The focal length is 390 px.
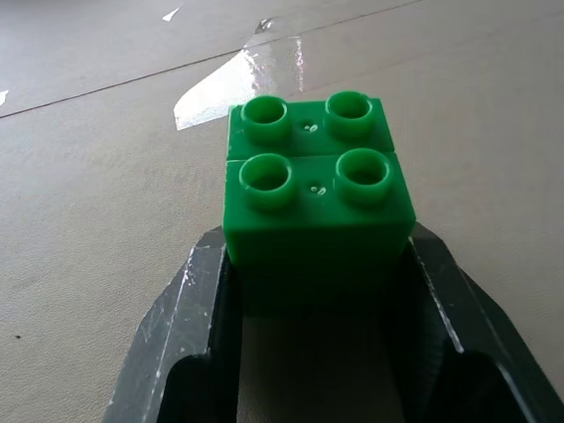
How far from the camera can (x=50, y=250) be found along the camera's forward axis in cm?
11.4

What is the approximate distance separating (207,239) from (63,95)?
0.138 m

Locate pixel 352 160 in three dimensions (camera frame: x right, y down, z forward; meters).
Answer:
(0.013, -0.009, 0.072)

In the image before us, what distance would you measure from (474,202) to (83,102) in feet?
0.518

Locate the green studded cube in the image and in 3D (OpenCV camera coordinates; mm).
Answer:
(314,191), at (6, -4, 72)

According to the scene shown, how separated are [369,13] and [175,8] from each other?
4.33 inches

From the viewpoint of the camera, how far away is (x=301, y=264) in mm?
74

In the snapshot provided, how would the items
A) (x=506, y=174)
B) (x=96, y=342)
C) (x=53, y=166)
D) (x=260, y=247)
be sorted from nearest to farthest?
(x=260, y=247) → (x=96, y=342) → (x=506, y=174) → (x=53, y=166)

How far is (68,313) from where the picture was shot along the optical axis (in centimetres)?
10.0

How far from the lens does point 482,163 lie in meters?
0.119

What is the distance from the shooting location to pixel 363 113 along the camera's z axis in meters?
0.084

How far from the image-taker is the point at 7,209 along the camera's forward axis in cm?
12.9

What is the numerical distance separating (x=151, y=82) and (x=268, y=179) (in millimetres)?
123

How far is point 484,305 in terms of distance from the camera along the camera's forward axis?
0.208 ft

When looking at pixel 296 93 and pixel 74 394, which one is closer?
pixel 74 394

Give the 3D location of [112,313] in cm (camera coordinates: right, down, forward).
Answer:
(-4.3, 2.6, 9.8)

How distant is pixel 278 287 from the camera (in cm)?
7.9

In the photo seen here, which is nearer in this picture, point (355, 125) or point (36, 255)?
point (355, 125)
